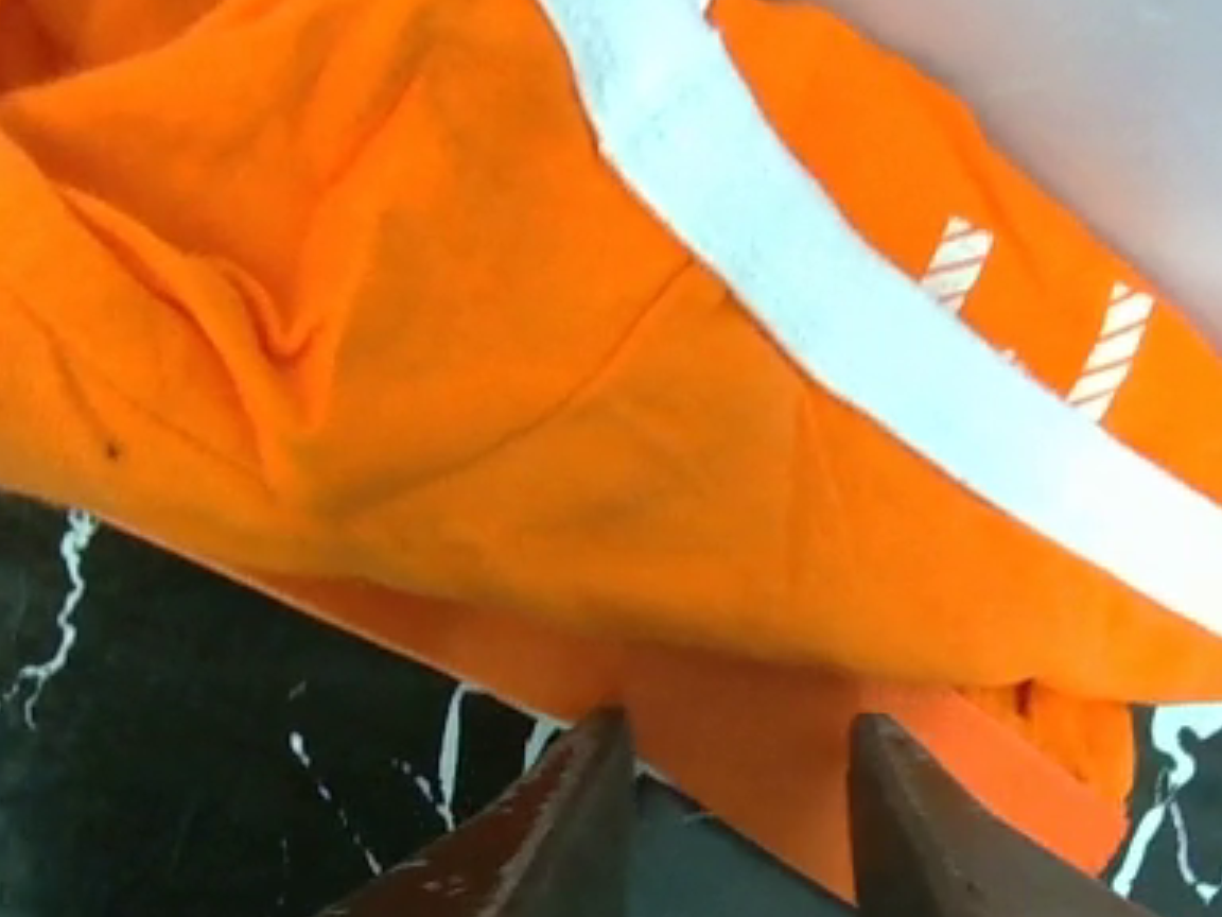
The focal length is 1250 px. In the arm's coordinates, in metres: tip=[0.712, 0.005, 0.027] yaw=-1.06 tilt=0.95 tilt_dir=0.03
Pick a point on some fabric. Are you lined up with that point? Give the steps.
Fabric: pixel (338, 208)
Spot straight below the gripper: (701, 729)
Gap right in the picture ≈ -0.050 m
Gap up in the picture ≈ 0.051 m
Picture right, in the arm's axes = (cos(yaw), sin(yaw)) = (cos(-1.06), sin(-1.06)) = (0.489, -0.872)
Picture up, in the arm's axes = (-sin(yaw), cos(yaw)) = (0.872, 0.489)
Move = gap right × picture right + gap up × picture up = -0.050 × (0.489, -0.872) + 0.051 × (0.872, 0.489) = (0.020, 0.069) m
New position = tip + move = (0.712, 0.005) + (0.020, 0.069) = (0.732, 0.074) m
Length of the move = √(0.020² + 0.069²) = 0.072 m
Lined up (within 0.02 m)? 0.072 ≥ 0.02, so no
